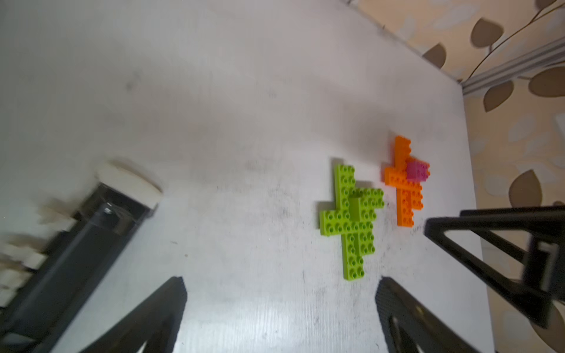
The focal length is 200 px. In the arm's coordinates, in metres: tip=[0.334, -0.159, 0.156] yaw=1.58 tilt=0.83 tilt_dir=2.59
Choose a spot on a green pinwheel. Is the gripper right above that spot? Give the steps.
Green pinwheel: pixel (351, 220)
Going straight down, the gripper lands at: (216, 250)
Gap right in the image ≈ 0.182 m
Gap up in the image ≈ 0.028 m
Image right, in the arm's axes = (cos(yaw), sin(yaw)) = (cos(1.58), sin(1.58)) = (-0.009, 1.000)
Image up, in the arm's axes = (-sin(yaw), cos(yaw)) = (-1.000, -0.009)
Move = gap right × image right + gap up × image up = 0.182 × (-0.009, 1.000) + 0.028 × (-1.000, -0.009) = (-0.030, 0.182) m
Target = tip + move = (0.334, -0.159) + (-0.030, 0.182) = (0.304, 0.023) m
Length of the move = √((-0.030)² + 0.182²) = 0.184 m
Lined up (within 0.02 m)? 0.184 ≥ 0.02, so no
